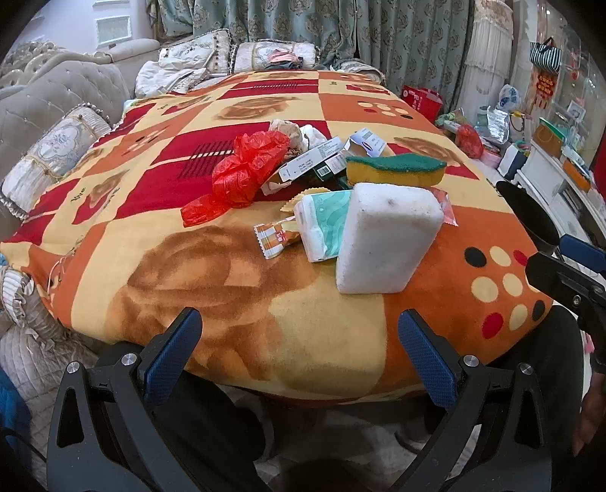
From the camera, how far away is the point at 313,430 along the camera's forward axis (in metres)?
0.457

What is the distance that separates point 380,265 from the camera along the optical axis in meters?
0.150

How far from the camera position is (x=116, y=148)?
20.28 inches

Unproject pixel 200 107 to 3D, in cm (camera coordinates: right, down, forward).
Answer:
(-28.4, -40.0, 53.7)

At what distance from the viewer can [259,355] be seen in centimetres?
15.4

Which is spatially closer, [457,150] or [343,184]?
[343,184]

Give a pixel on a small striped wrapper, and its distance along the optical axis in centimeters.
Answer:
[275,238], 20.3 centimeters

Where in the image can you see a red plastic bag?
(242, 170)

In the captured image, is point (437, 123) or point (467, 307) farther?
point (437, 123)

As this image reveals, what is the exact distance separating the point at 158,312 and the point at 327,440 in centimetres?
54.5

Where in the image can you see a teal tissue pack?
(322, 223)

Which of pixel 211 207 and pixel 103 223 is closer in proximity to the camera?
pixel 211 207

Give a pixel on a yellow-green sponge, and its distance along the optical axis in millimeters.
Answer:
(394, 168), 193 millimeters

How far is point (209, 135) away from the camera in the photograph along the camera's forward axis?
0.384 meters

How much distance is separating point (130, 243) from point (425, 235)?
0.281 m

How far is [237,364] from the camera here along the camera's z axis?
0.501 feet

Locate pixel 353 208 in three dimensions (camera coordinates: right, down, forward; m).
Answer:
(0.031, -0.022, 0.130)

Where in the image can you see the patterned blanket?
(159, 265)

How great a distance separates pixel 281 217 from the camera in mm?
237

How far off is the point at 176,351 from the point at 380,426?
625 millimetres

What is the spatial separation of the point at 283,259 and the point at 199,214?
0.297ft

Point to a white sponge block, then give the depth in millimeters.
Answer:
[386, 235], 128 millimeters

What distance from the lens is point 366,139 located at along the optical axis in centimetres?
28.9
